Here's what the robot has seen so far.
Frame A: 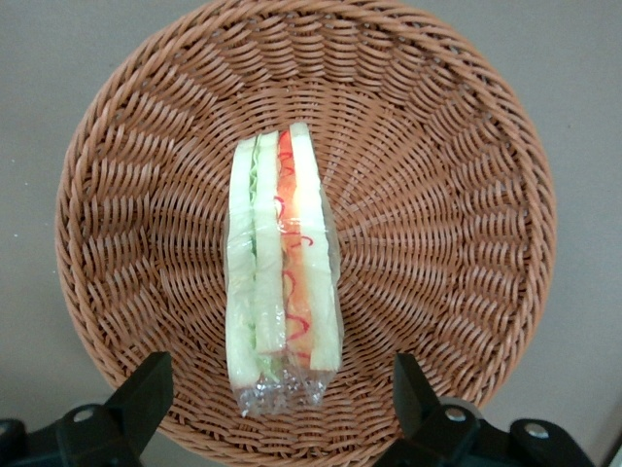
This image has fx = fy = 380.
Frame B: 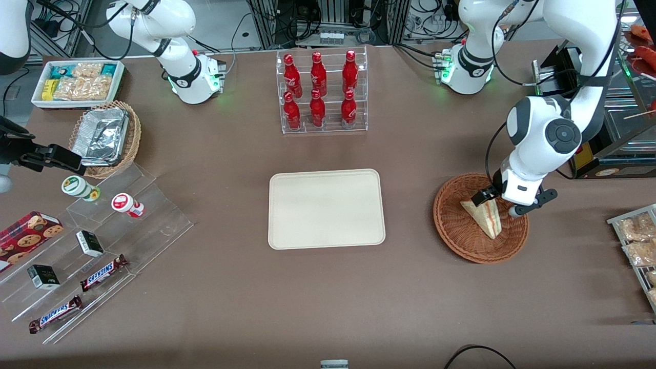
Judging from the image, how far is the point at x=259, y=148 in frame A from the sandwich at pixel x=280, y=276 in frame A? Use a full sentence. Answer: As the crow flies, the point at x=259, y=148 in frame A to the sandwich at pixel x=280, y=276 in frame A is 8.9 centimeters.
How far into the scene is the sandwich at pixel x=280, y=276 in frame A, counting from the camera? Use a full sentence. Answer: The camera sees the sandwich at pixel x=280, y=276 in frame A at a depth of 16.9 centimeters.
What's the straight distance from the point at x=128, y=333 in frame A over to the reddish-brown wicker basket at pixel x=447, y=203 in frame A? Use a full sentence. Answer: The direct distance between the point at x=128, y=333 in frame A and the reddish-brown wicker basket at pixel x=447, y=203 in frame A works out to 22.7 centimeters.
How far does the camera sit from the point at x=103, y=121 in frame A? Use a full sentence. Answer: Seen from the camera, the point at x=103, y=121 in frame A lies at a depth of 20.5 centimeters.
